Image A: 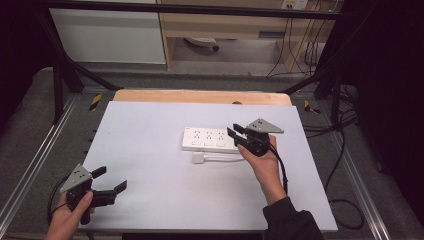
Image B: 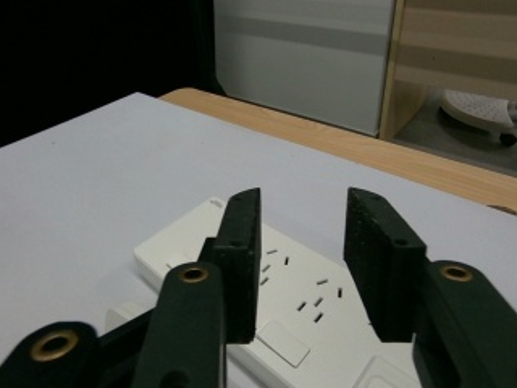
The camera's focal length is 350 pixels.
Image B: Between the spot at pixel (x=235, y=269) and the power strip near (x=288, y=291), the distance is sixteen centimetres.
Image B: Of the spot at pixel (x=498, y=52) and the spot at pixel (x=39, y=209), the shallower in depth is the spot at pixel (x=39, y=209).
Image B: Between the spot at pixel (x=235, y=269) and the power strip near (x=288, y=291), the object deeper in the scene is the power strip near (x=288, y=291).
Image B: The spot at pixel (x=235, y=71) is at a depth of one hundred eighty centimetres.
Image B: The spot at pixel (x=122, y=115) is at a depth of fifty-three centimetres.
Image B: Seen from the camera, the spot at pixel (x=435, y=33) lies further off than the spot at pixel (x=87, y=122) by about sixty-nine centimetres.
